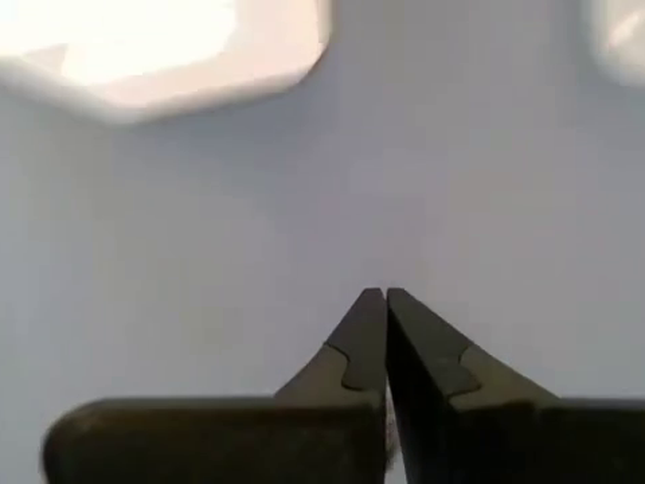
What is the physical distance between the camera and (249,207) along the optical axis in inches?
8.37

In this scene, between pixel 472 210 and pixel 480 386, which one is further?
pixel 472 210

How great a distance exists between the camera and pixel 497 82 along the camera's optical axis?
0.660 feet

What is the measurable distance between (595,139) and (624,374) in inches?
4.09

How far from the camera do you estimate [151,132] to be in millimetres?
223

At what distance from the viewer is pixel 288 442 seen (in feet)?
0.117

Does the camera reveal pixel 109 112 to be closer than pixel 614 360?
No

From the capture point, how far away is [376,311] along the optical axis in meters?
0.090

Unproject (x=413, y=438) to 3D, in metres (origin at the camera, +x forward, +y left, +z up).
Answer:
(0.080, -0.017, -0.036)

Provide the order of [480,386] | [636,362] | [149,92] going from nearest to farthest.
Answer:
[480,386], [636,362], [149,92]

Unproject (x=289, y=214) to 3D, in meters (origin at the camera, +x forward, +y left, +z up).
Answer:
(0.209, 0.015, 0.013)

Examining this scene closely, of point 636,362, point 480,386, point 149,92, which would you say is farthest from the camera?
point 149,92

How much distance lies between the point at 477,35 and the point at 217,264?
0.165 m

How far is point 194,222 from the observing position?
0.216 meters

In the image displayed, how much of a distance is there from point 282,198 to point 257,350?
72 millimetres

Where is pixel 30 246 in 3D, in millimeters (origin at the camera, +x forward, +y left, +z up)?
(227, 149, -2)

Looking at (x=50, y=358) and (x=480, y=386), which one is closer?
(x=480, y=386)

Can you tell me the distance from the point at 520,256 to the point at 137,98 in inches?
7.53

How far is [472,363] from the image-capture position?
6.8cm

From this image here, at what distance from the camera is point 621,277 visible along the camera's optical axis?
18.5cm

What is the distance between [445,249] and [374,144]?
5.9 centimetres

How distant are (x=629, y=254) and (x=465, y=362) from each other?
0.163 m

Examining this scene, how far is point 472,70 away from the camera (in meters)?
0.204
